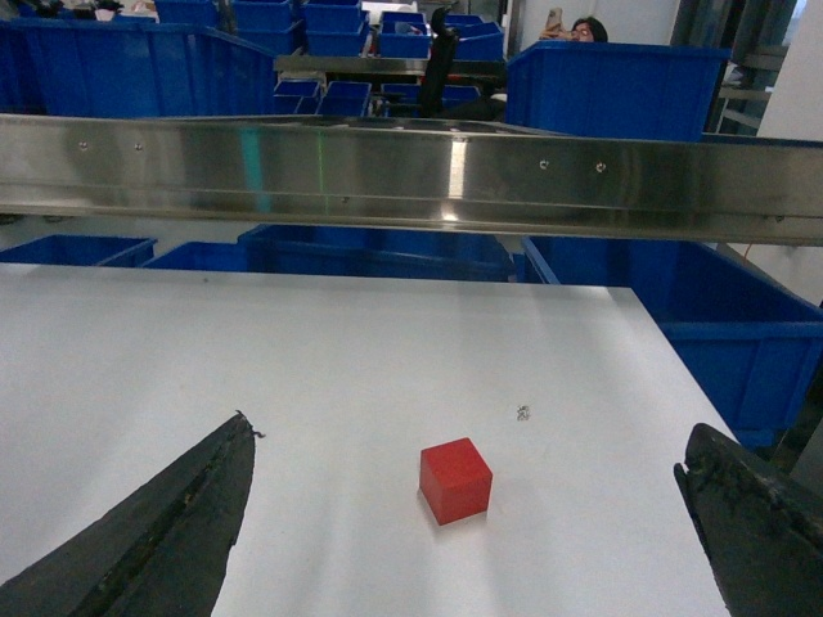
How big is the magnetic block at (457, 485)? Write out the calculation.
Physical size ≈ 4.8 cm
Opposite edges: (443, 443), (468, 517)
Size in pixels = √((468 − 443)² + (517 − 443)²) = 78 px
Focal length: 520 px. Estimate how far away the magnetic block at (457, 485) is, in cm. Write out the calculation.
Depth = focal length × physical size ÷ size in pixels = 520 × 4.8 ÷ 78 = 32.0 cm
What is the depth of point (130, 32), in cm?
91.4
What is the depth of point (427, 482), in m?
0.333
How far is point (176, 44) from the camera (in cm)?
92.3
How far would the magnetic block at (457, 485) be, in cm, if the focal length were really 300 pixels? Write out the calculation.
Depth = focal length × physical size ÷ size in pixels = 300 × 4.8 ÷ 78 = 18.5 cm
